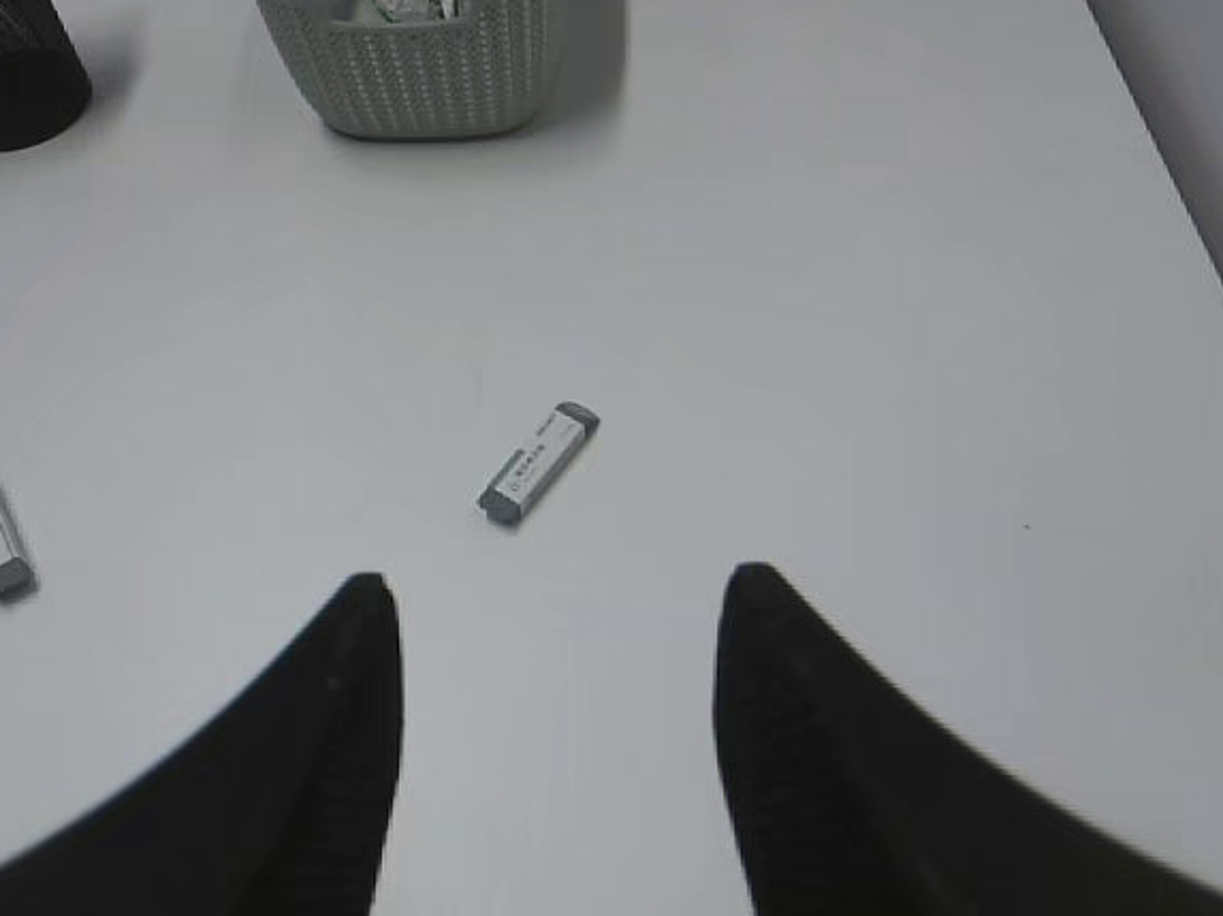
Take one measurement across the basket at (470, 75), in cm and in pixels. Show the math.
Real span ≈ 13.2 cm
Opposite edges: (278, 49), (560, 49)
Apparent span = 560 - 278 = 282 px
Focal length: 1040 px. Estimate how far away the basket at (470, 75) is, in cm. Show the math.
Depth = focal length * real span / apparent span = 1040 * 13.2 / 282 = 48.7 cm
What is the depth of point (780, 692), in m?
0.09
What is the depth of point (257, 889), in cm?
6.9
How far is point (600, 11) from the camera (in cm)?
59.4
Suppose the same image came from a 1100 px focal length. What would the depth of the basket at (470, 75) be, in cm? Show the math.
Depth = focal length * real span / apparent span = 1100 * 13.2 / 282 = 51.5 cm
